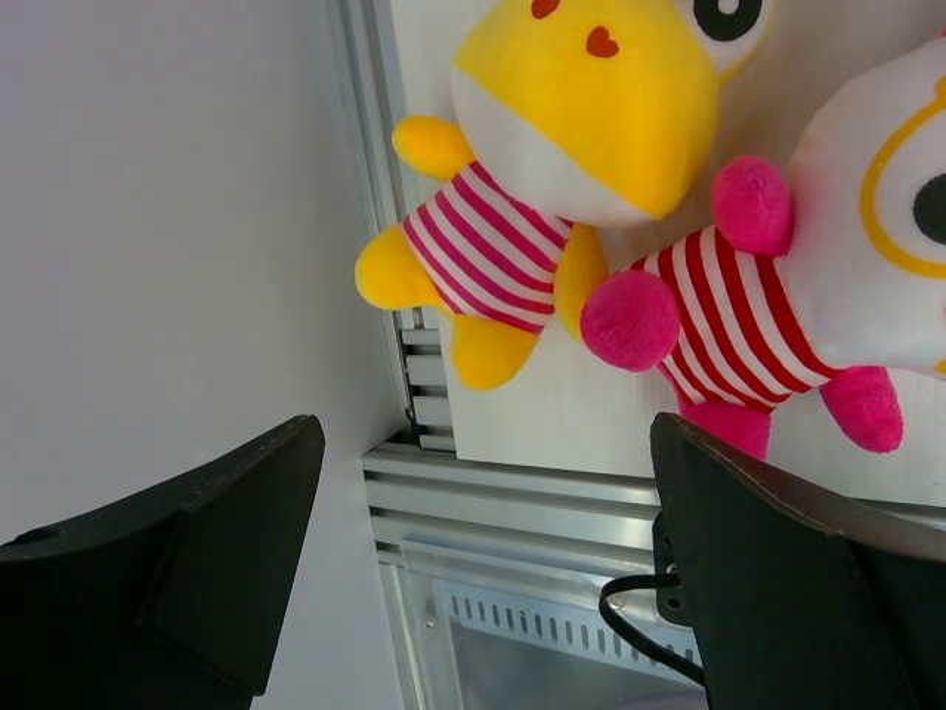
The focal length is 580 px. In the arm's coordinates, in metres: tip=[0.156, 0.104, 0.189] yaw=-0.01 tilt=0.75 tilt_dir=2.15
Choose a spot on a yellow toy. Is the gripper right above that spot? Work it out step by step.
Yellow toy: pixel (586, 99)
Where the gripper would land: (589, 352)
Gap right in the picture ≈ -0.006 m
Gap up in the picture ≈ 0.091 m
Picture right, in the arm's axes = (cos(yaw), sin(yaw)) = (cos(-0.01), sin(-0.01)) = (1.000, -0.010)
Picture up, in the arm's axes = (-sin(yaw), cos(yaw)) = (0.010, 1.000)
Move = gap right · picture right + gap up · picture up = -0.006 · (1.000, -0.010) + 0.091 · (0.010, 1.000) = (-0.005, 0.091) m
Goal = tip + move = (0.156, 0.104) + (-0.005, 0.091) = (0.151, 0.195) m
Length of the move = √((-0.005)² + 0.091²) = 0.091 m
Lined up (within 0.02 m)? 0.091 ≥ 0.02, so no
